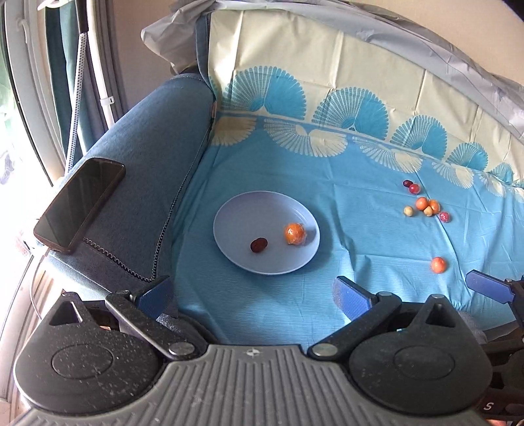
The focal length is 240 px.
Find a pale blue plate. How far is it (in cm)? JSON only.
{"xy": [255, 210], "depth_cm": 48.9}
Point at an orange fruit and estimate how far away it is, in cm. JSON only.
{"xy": [294, 233], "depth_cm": 42.9}
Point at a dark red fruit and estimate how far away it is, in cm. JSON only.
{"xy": [259, 245], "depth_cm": 42.3}
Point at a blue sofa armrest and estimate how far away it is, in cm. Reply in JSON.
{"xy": [138, 157], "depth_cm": 35.9}
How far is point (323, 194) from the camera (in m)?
0.555
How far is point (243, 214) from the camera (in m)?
0.477
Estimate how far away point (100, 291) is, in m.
0.252
